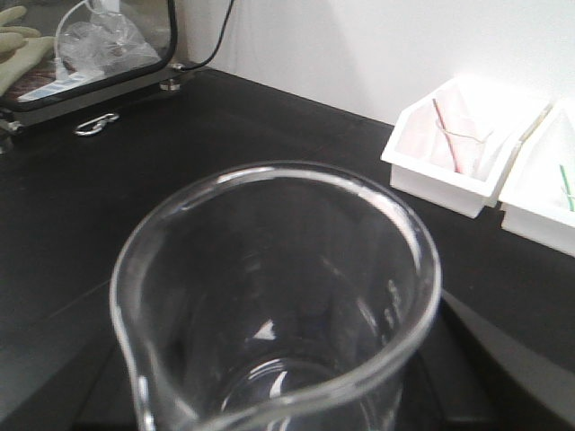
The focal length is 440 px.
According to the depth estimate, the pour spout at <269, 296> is 124 millimeters from the camera.
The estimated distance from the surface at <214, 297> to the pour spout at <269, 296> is 16 millimeters.
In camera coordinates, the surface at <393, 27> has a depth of 805 millimeters.
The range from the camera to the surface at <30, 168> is 731 millimeters.
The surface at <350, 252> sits 115 millimeters from the camera.
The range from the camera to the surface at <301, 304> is 124 millimeters.
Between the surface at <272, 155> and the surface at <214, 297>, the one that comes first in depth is the surface at <214, 297>.
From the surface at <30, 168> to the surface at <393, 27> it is 666 millimeters.
